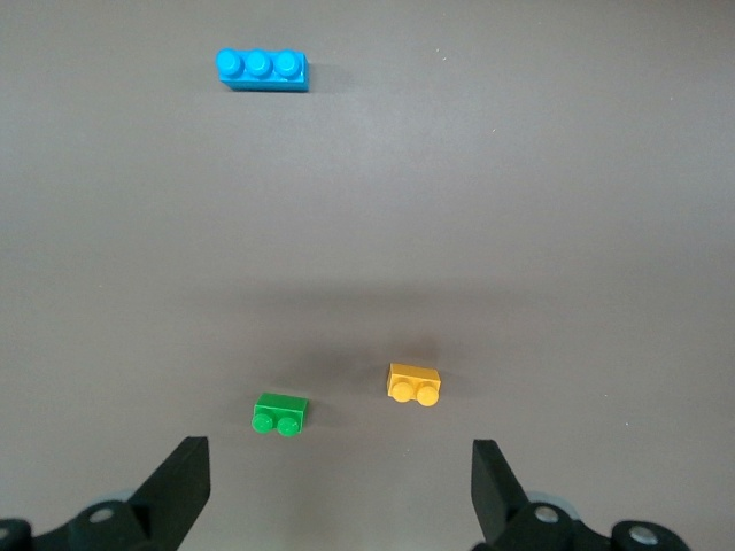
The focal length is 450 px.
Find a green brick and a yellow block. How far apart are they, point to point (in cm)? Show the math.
Green brick: at (280, 414), depth ≈ 56.0 cm
Yellow block: at (414, 382), depth ≈ 55.6 cm
Offset in the image plane ≈ 17.3 cm
Depth offset = 56.0 - 55.6 = 0.4 cm
Total distance = sqrt(offset in the image plane^2 + depth offset^2) = sqrt(17.3^2 + 0.4^2) = 17.3 cm
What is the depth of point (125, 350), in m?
0.586
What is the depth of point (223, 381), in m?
0.594
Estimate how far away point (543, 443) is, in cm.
61.0
